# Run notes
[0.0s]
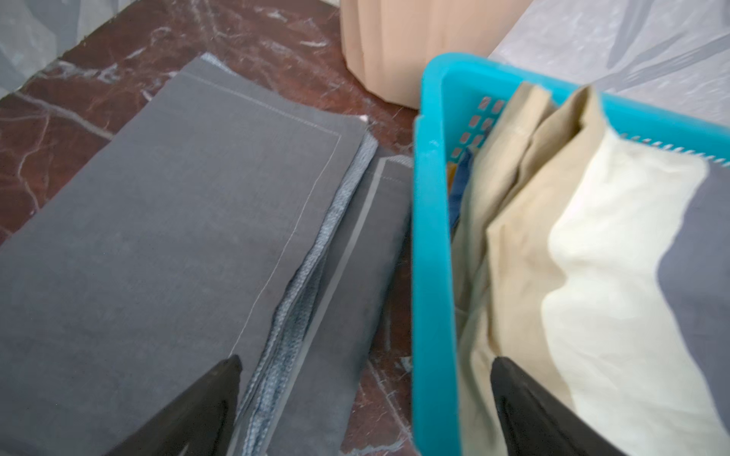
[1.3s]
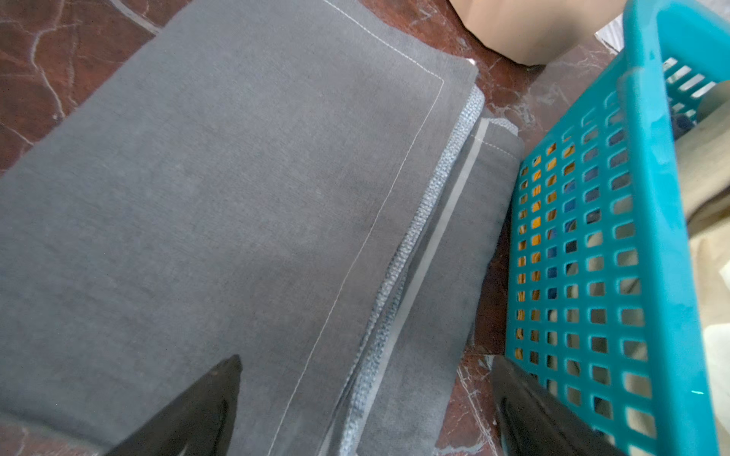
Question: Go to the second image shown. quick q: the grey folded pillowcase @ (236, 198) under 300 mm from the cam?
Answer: yes

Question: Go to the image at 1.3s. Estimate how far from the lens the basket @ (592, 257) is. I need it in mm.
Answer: 113

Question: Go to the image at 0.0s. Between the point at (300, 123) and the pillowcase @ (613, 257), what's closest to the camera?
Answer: pillowcase @ (613, 257)

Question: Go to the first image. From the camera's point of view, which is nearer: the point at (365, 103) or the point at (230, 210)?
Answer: point at (230, 210)

